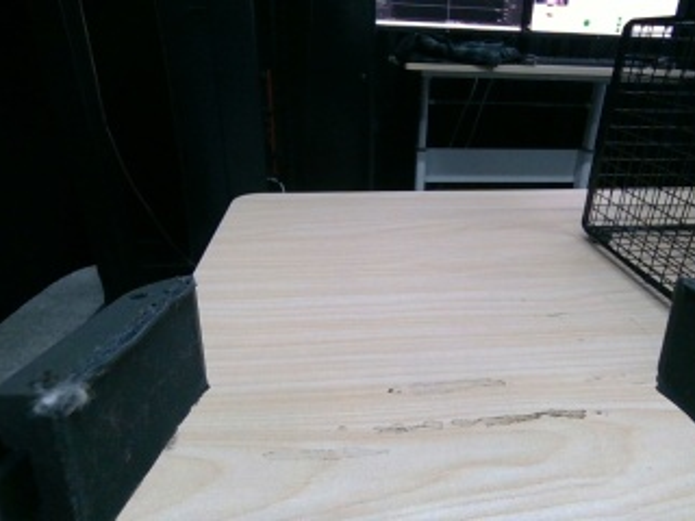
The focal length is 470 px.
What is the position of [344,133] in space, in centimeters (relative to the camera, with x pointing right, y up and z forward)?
(-0.9, 47.6, 177.8)

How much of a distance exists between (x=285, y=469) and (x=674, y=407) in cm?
17.6

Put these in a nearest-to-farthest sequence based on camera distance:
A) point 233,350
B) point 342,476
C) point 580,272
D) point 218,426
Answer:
1. point 342,476
2. point 218,426
3. point 233,350
4. point 580,272

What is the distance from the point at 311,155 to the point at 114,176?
0.673 meters

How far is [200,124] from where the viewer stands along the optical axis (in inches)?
48.78

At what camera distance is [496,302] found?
0.296 m

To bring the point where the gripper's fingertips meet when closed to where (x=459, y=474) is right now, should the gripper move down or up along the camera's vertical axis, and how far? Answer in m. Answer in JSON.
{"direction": "down", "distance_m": 0.075}

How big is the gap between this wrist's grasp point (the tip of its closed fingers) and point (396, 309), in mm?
181

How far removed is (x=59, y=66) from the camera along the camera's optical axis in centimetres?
130.8

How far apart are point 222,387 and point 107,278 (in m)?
1.483

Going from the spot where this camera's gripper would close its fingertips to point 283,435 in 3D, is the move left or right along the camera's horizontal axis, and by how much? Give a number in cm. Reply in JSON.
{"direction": "left", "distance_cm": 4.6}

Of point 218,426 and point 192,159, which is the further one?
point 192,159

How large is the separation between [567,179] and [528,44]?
527mm

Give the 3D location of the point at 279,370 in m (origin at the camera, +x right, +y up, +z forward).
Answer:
(-0.034, -0.055, 0.240)

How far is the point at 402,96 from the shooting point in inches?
70.69

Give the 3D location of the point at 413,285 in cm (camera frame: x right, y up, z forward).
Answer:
(4.6, -1.7, 32.0)

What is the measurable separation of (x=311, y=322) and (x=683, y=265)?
27.9cm

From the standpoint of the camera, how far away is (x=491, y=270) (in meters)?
0.338

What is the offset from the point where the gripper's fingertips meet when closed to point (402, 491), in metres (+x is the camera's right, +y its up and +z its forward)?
(0.001, -0.078, 0.060)

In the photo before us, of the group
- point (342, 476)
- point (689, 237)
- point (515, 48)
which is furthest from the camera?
point (515, 48)

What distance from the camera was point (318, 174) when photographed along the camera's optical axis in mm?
1838

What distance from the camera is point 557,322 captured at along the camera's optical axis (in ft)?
0.895

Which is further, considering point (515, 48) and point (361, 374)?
point (515, 48)

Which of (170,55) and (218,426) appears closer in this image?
(218,426)

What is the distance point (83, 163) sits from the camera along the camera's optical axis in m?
1.418

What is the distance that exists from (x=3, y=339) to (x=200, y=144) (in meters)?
0.799

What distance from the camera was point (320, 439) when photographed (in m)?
0.198
